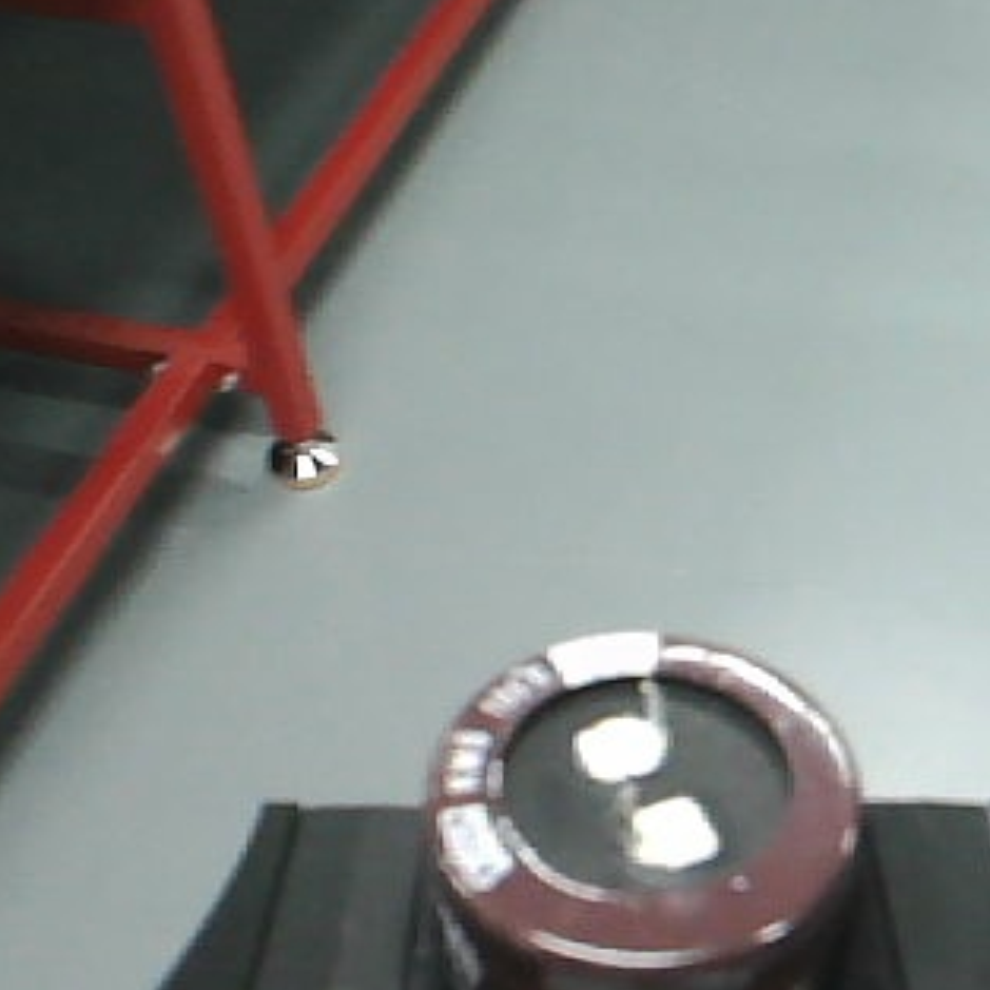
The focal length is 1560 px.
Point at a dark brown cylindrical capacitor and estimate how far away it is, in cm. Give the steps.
Position in the image: (646, 988)
Edge pixels: (441, 956), (836, 956)
Span in the image = 836 − 441 = 395 px
True span ≈ 2.9 cm
Distance from the camera = focal length × true span / span in the image = 1560 × 2.9 / 395 = 11.5 cm
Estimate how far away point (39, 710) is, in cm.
143.3
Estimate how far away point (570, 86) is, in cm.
205.6
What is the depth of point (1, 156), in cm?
201.1
